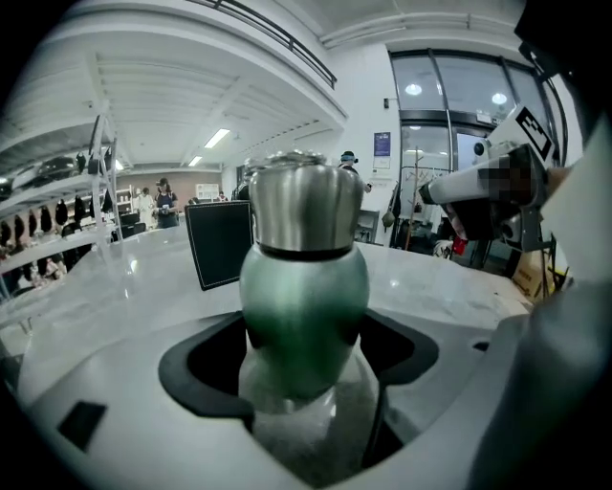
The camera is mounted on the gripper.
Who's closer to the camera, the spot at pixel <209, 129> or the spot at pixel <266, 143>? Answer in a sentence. Measured from the camera, the closer of the spot at pixel <209, 129> and the spot at pixel <266, 143> is the spot at pixel <209, 129>.
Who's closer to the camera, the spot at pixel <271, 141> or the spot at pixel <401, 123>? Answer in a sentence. Measured from the camera, the closer of the spot at pixel <271, 141> and the spot at pixel <401, 123> is the spot at pixel <401, 123>.
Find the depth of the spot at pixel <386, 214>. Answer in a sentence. Looking through the camera, the spot at pixel <386, 214> is about 2.18 m away.
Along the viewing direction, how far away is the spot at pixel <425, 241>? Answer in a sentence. Judging by eye, the spot at pixel <425, 241> is 2.12 m from the camera.
